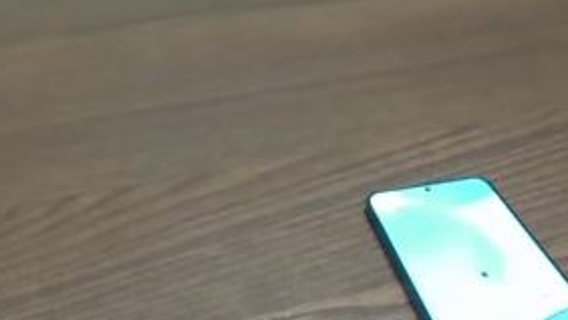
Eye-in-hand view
Of the spot at pixel (139, 228) and the spot at pixel (440, 87), the one sitting further away is the spot at pixel (440, 87).
The camera sees the spot at pixel (85, 238) at a depth of 36.2 cm.
The range from the camera to the spot at pixel (61, 270) is 34.2 cm.
From the spot at pixel (139, 228) to the spot at pixel (440, 87) it is 25.5 cm.
The spot at pixel (534, 196) sits 39.1 cm from the camera.
The spot at pixel (85, 238) and the spot at pixel (61, 270) sit about 2.5 cm from each other.
The scene depth at the spot at pixel (150, 216) is 37.8 cm.
The camera sees the spot at pixel (91, 204) at a depth of 38.7 cm.
